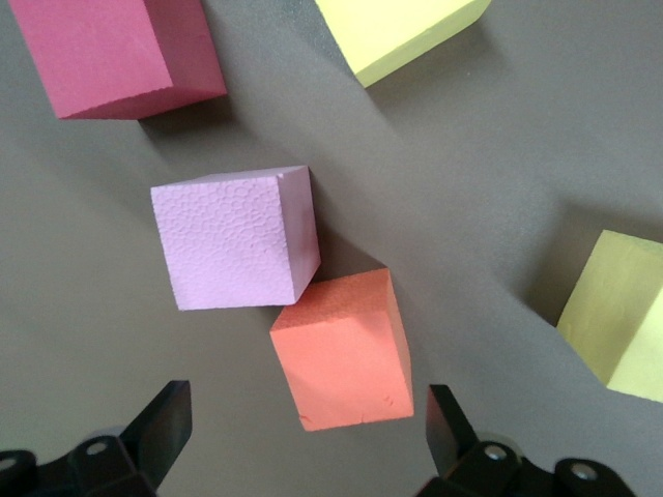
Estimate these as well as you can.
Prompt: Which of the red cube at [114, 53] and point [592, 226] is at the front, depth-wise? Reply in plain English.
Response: It looks like the red cube at [114, 53] is nearer.

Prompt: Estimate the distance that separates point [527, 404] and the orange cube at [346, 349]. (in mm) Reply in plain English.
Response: ~144 mm

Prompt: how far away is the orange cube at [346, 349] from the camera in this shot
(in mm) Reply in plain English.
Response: It's roughly 194 mm from the lens.

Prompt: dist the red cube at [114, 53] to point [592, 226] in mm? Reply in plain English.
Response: I'd say 249 mm.

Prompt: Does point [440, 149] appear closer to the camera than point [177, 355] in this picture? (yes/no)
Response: Yes.

